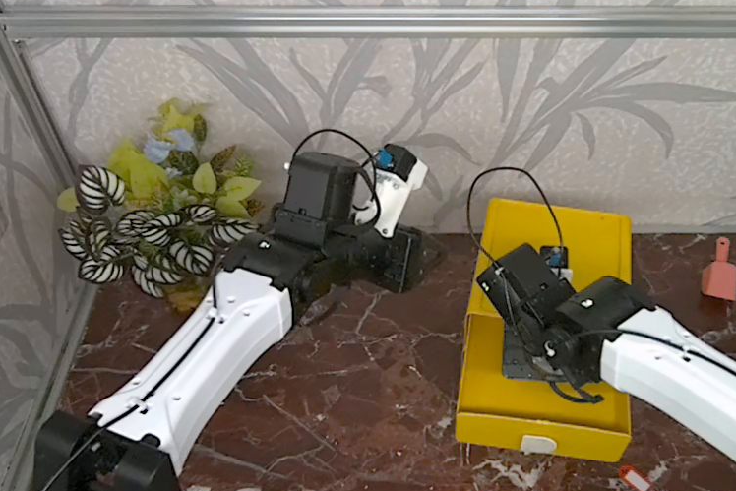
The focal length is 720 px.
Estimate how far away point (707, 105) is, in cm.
108.7
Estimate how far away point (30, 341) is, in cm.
107.9
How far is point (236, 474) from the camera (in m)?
0.96
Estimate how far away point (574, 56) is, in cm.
103.2
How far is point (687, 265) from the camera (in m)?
1.19
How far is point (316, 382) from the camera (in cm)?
104.8
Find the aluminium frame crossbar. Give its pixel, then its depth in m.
(19, 26), 0.952 m
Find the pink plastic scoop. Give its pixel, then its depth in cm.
(719, 278), 115.6 cm
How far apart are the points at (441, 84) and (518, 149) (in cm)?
17.1
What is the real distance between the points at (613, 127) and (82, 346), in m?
0.88
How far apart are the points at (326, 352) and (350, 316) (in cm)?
7.5
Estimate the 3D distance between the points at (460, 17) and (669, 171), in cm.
45.9
